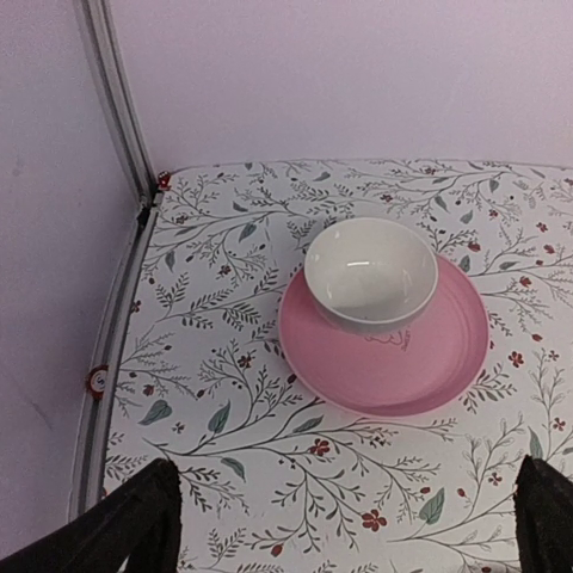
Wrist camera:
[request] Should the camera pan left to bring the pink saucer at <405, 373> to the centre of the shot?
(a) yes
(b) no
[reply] (b)
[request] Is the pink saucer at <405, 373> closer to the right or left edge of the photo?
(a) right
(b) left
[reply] (a)
